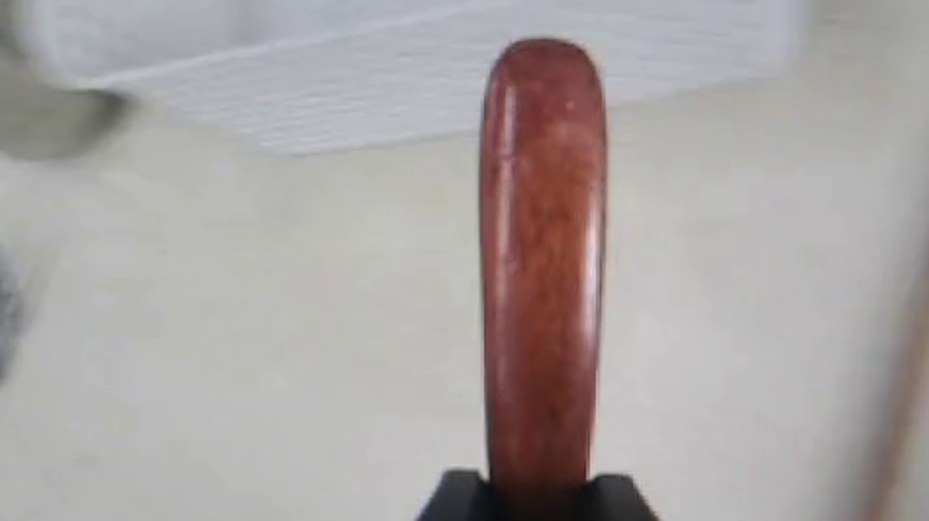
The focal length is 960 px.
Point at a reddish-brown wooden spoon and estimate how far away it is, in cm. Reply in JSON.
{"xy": [543, 134], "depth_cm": 8.9}
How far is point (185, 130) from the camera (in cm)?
36.1
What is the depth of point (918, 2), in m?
0.29
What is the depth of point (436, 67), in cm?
27.8
